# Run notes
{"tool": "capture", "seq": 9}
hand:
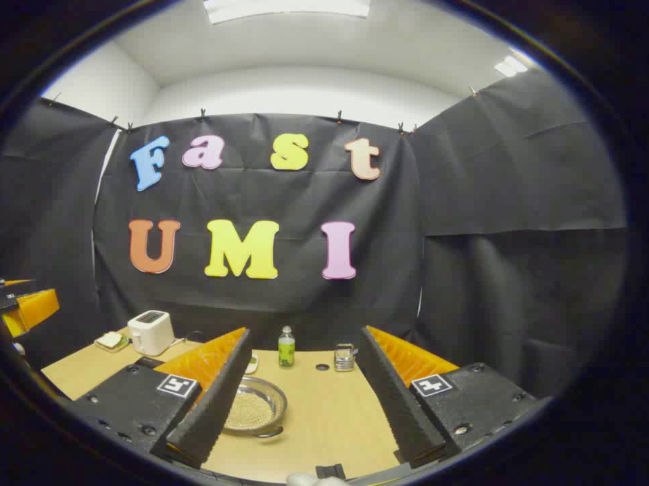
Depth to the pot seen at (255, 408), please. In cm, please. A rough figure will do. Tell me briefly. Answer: Its depth is about 43 centimetres.
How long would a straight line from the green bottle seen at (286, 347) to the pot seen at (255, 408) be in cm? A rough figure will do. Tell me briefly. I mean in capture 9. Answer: approx 29 centimetres
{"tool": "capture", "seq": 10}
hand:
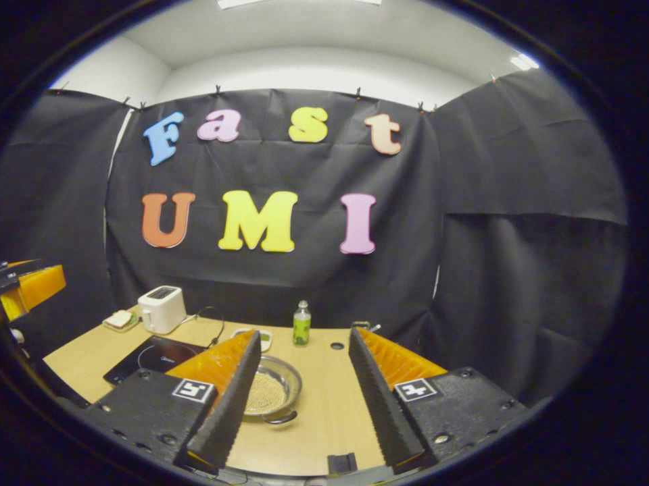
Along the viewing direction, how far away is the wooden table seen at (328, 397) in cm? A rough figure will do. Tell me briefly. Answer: I'd estimate 45 centimetres.
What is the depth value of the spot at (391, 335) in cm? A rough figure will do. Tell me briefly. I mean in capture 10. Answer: Around 104 centimetres.
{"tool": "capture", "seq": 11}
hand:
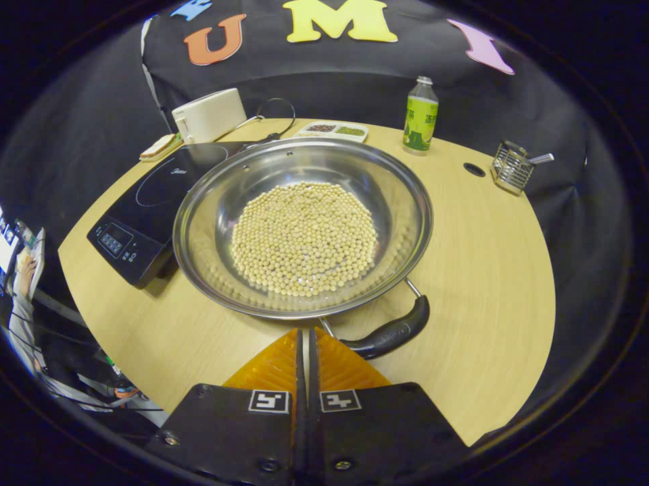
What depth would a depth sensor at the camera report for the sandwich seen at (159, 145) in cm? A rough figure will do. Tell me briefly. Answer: The camera is 49 centimetres from the sandwich seen at (159, 145).
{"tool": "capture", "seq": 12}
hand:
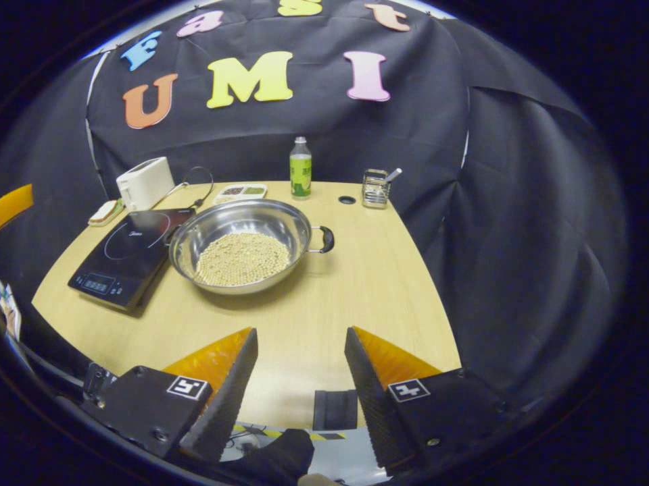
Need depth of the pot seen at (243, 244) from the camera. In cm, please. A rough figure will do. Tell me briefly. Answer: The pot seen at (243, 244) sits about 45 centimetres away.
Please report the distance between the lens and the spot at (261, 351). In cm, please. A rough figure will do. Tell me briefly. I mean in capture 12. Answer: Estimated at 26 centimetres.
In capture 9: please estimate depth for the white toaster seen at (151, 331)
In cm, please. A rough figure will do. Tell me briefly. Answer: The white toaster seen at (151, 331) sits about 56 centimetres away.
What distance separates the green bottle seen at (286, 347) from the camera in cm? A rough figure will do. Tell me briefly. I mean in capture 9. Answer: 69 centimetres from the camera.
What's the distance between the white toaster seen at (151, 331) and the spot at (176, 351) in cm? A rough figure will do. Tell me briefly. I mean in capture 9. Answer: About 17 centimetres.
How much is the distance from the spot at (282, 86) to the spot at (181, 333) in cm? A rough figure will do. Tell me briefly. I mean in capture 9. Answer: About 195 centimetres, straight-line.
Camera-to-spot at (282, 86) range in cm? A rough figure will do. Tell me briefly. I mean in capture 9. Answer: Approximately 120 centimetres.
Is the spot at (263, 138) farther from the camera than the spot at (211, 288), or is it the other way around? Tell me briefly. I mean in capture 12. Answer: The spot at (263, 138), by depth.
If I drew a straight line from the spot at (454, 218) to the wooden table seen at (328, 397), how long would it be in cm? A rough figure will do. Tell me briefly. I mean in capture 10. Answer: Estimated: 99 centimetres.
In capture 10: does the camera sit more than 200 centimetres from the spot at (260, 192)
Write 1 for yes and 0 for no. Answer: 0
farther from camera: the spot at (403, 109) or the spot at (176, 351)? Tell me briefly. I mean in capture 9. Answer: I think the spot at (403, 109).
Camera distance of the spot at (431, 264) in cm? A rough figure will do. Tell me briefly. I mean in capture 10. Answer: Estimated at 101 centimetres.
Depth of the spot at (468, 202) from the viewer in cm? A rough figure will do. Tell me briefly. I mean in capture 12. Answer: Its depth is about 77 centimetres.
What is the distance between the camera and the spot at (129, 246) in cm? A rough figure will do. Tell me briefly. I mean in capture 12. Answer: Somewhere near 35 centimetres.
